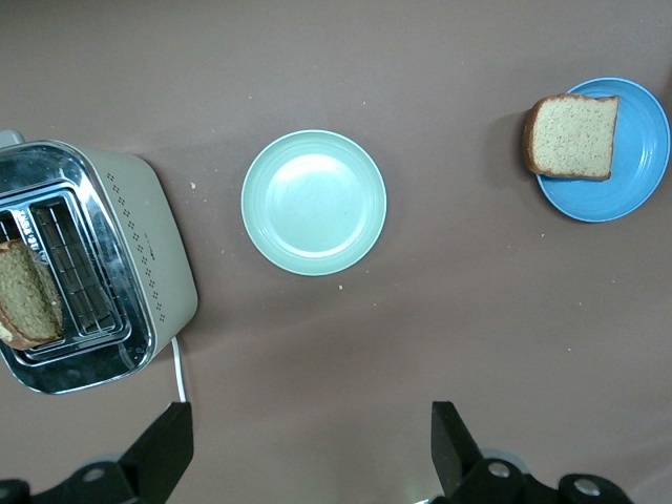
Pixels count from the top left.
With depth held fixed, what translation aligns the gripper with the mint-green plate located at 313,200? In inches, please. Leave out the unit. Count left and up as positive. 1.1, 4.2
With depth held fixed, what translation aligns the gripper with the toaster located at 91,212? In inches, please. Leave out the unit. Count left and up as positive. 9.0, 3.3
